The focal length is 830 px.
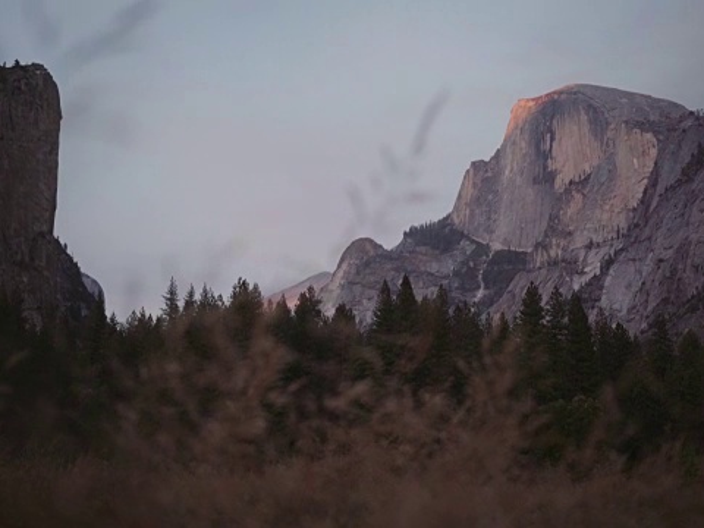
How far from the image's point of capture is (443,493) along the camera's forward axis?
5.33 metres

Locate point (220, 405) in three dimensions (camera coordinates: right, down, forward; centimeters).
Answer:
(-92, 99, 581)

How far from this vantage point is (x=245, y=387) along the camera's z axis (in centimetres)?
575

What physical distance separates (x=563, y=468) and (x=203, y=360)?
299cm

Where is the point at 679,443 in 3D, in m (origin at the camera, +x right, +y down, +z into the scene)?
(2.83, 1.55, 7.08)

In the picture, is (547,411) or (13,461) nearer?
(13,461)

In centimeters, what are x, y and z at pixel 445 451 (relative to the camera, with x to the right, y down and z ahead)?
(67, 134, 594)

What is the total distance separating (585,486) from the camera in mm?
6181

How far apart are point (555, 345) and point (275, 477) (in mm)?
45924

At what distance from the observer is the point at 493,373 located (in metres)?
6.01

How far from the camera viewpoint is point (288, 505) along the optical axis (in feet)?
18.2

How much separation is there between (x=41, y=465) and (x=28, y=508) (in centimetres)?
102

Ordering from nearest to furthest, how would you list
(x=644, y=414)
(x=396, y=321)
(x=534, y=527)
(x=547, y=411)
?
(x=534, y=527) < (x=547, y=411) < (x=644, y=414) < (x=396, y=321)

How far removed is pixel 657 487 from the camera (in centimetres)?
622

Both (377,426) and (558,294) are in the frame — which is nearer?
(377,426)

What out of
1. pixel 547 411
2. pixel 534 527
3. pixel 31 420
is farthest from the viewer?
pixel 547 411

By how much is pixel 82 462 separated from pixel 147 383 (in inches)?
29.2

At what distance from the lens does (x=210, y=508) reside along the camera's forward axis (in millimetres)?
5333

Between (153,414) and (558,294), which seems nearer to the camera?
(153,414)

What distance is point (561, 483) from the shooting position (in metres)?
6.10

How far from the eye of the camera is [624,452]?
8177mm

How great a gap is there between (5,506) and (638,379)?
17090 mm

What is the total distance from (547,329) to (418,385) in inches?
1773
